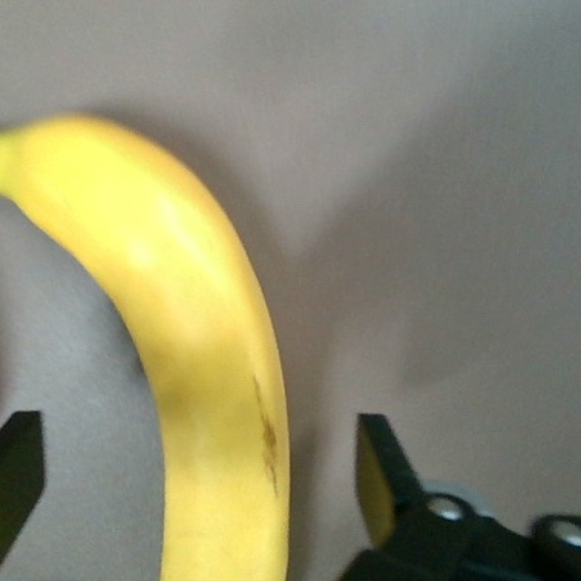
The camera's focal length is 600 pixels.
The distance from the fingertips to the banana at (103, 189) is 77 mm.
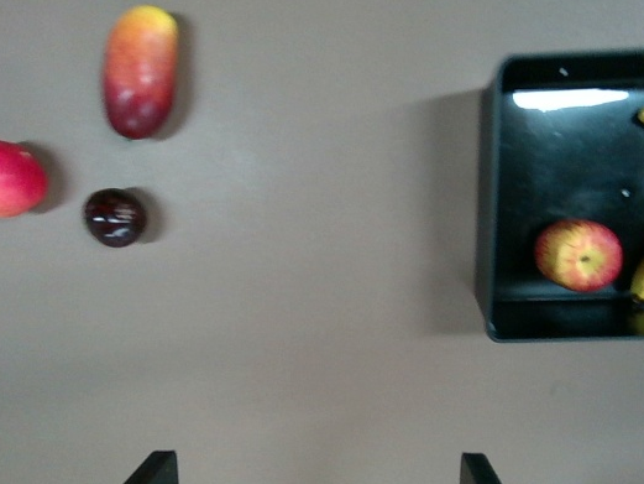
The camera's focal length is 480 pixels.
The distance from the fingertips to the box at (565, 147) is 444 mm.
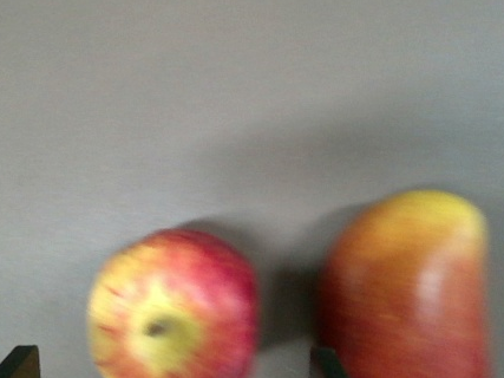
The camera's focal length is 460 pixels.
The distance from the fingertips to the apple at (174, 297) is 27 mm.
